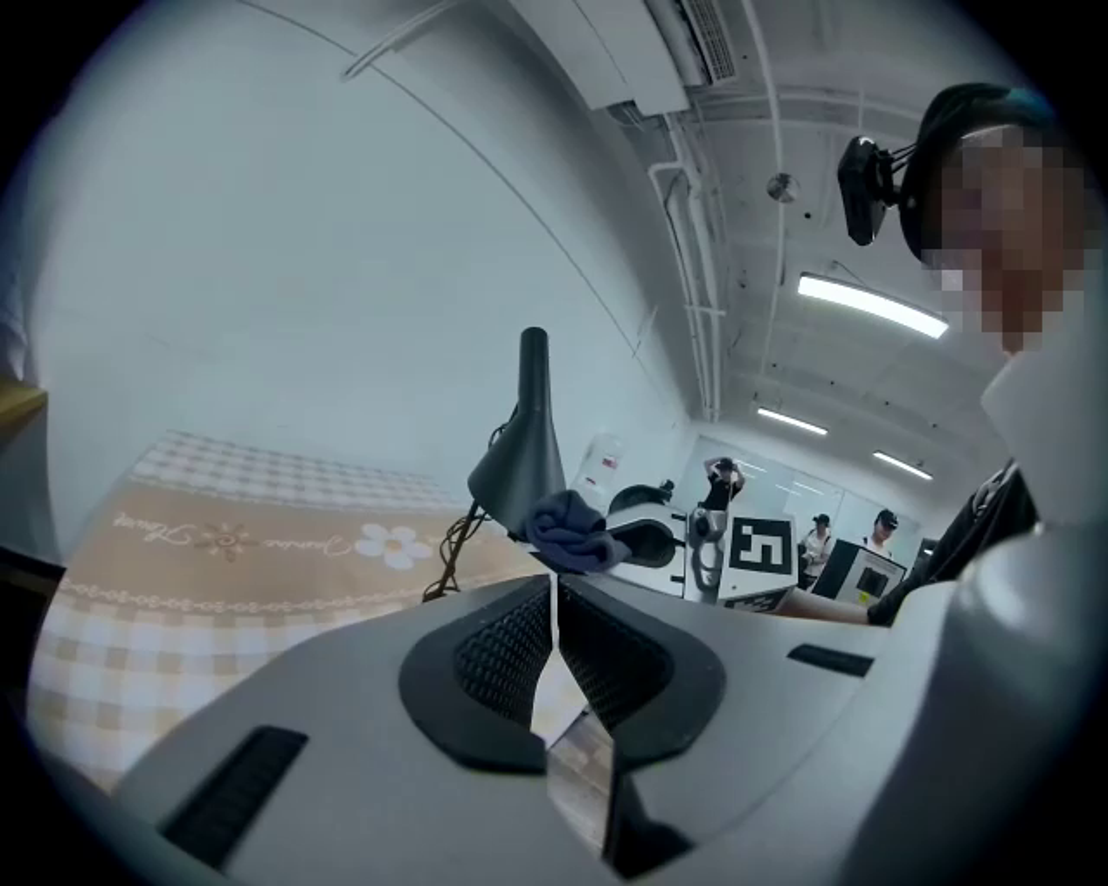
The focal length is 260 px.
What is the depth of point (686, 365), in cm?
355.7
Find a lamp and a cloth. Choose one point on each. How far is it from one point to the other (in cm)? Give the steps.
Lamp: pixel (516, 471), depth ≈ 28.3 cm
Cloth: pixel (572, 537), depth ≈ 20.7 cm
Gap in the image plane ≈ 7.5 cm
Depth gap = 28.3 - 20.7 = 7.6 cm
Distance = √(gap in the image plane² + depth gap²) = √(7.5² + 7.6²) = 10.7 cm
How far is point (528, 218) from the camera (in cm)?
107.4
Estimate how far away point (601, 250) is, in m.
1.536
